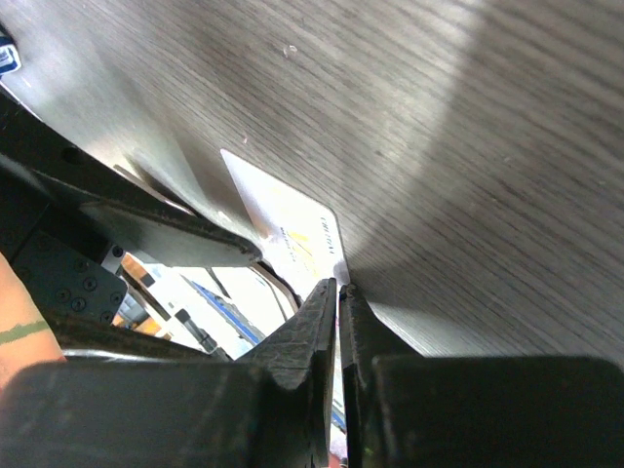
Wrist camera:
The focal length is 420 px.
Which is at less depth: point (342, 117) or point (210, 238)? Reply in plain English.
Point (342, 117) sits closer.
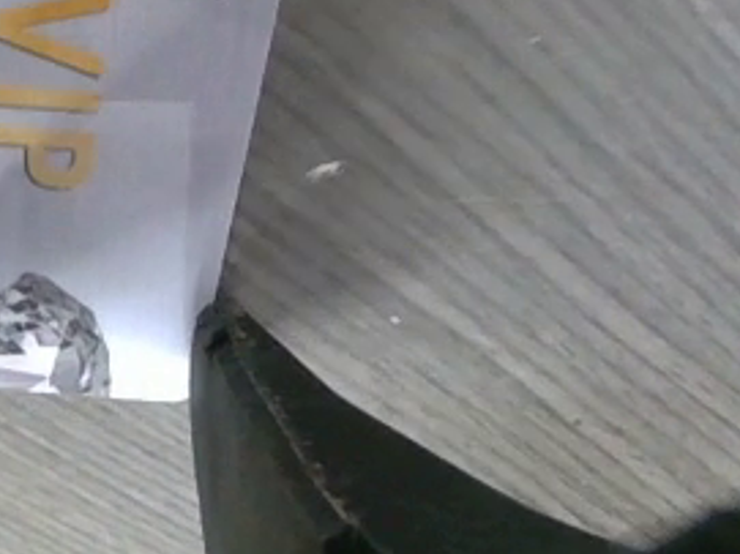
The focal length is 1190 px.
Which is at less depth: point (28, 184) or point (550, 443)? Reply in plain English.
Point (28, 184) sits closer.
